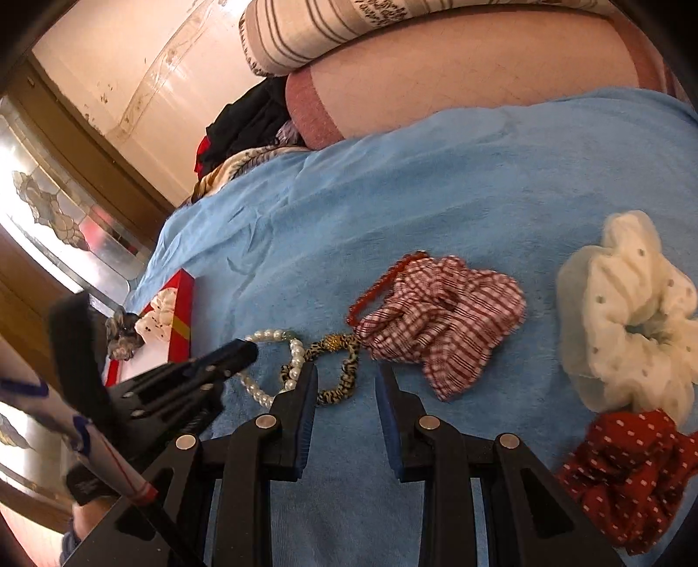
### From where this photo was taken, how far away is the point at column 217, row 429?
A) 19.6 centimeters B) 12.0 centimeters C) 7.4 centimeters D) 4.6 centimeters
A) 19.6 centimeters

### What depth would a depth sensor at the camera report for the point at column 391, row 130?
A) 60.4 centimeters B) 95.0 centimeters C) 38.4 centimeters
C) 38.4 centimeters

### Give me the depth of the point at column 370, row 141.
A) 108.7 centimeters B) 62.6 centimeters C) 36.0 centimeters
C) 36.0 centimeters

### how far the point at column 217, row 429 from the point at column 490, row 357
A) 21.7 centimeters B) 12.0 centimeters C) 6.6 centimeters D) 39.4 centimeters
A) 21.7 centimeters

